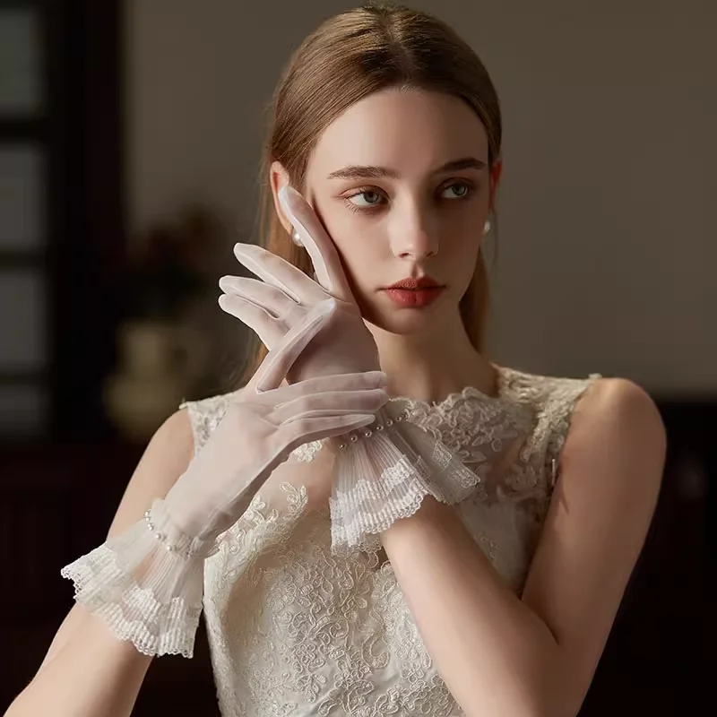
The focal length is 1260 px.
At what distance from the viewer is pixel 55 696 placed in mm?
1155

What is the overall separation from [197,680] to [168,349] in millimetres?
767

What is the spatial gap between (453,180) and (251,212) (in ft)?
6.42

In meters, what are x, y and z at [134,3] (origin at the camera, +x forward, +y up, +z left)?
(3.12, 0.88, 0.55)

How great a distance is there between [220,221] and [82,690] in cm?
211

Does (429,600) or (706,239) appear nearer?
(429,600)

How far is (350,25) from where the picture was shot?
1.26m

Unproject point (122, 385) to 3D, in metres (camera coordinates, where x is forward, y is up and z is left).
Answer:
(2.93, -0.06, 0.55)

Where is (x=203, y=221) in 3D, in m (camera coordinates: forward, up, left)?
(3.06, 0.33, 0.38)

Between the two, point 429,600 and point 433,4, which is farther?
point 433,4

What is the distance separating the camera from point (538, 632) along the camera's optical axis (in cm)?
112

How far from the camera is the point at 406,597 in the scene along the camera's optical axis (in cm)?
114

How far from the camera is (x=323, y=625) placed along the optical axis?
1.23 meters

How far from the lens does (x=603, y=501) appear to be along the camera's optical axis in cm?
123

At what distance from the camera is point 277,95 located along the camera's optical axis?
1.34 metres

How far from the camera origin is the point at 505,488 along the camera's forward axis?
131cm

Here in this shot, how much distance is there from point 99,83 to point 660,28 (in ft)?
4.61

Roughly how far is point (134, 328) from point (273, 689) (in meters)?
1.83

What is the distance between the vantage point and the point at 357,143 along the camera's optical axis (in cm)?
117

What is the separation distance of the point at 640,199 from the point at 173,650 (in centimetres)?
232
